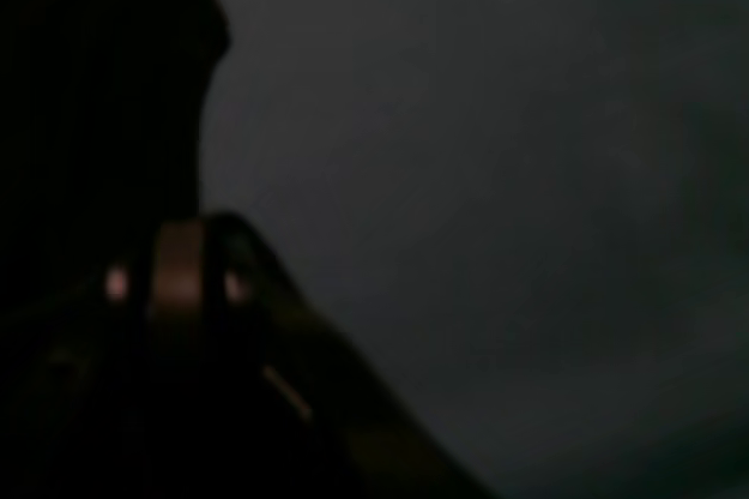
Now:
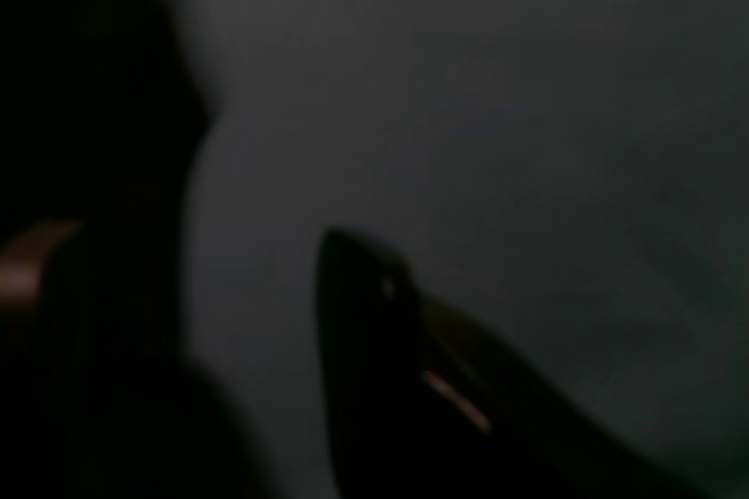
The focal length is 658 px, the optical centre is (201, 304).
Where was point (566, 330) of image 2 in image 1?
[598, 281]
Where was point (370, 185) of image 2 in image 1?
[388, 123]
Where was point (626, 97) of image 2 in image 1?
[669, 32]
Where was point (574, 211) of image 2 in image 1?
[610, 154]
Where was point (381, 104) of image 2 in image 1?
[402, 37]
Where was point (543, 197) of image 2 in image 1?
[576, 138]
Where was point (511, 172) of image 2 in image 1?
[541, 110]
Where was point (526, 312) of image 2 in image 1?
[555, 261]
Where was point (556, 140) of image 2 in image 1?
[592, 77]
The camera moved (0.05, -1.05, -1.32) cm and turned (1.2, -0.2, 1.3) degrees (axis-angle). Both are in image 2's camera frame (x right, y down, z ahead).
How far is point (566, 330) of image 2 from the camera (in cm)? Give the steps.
Match in image 1: (598, 281)
Lens distortion: small
With the camera's turn undone = (598, 281) rotated by (-1.2, 0.2, -1.3) degrees = (600, 286)
Parallax in y = 286 - 330 = -44 px
Pixels from centre = 286 - 304 = -18 px
Depth = (focal length · move down - pixels from centre · move ahead) / parallax = (658 · (-1.05) - (-18) · (-1.32)) / (-44) = (-690.9 - 23.76) / (-44) = -714.66 / (-44) = 16.2 cm
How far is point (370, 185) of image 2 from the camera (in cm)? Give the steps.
Match in image 1: (388, 123)
Lens distortion: small
With the camera's turn undone = (388, 123) rotated by (-1.2, 0.2, -1.3) degrees = (385, 133)
Parallax in y = 133 - 185 = -52 px
Pixels from centre = 133 - 304 = -171 px
Depth = (focal length · move down - pixels from centre · move ahead) / parallax = (658 · (-1.05) - (-171) · (-1.32)) / (-52) = (-690.9 - 225.72) / (-52) = -916.62 / (-52) = 17.6 cm
